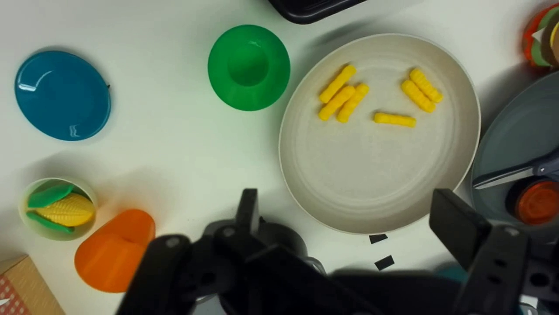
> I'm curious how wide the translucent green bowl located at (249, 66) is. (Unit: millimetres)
Around 82 millimetres across.
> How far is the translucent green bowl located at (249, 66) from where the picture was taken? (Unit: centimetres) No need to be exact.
Maybe 32 centimetres.
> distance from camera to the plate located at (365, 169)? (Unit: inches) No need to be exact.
17 inches, roughly.
